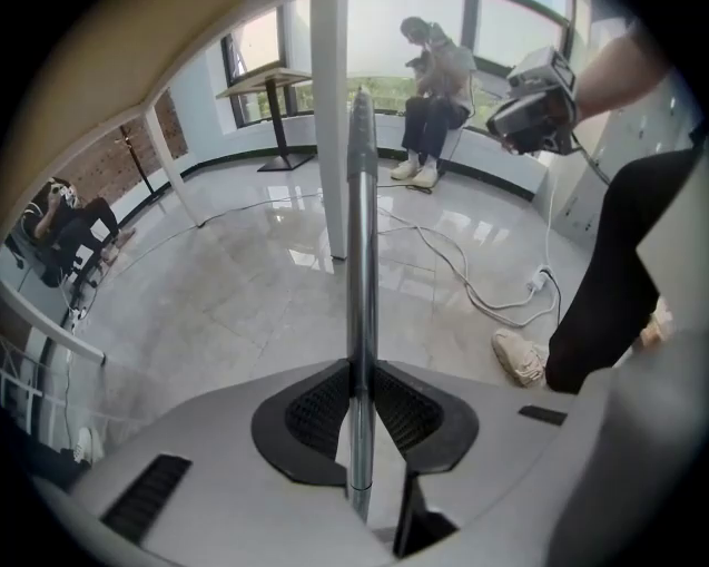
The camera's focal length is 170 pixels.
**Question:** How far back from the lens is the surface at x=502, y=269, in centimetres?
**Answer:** It's roughly 52.5 centimetres from the lens.

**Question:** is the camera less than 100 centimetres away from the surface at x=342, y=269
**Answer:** yes

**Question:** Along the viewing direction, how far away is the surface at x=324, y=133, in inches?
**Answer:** It's roughly 10.3 inches from the lens.

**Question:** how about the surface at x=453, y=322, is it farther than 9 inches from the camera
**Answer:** yes

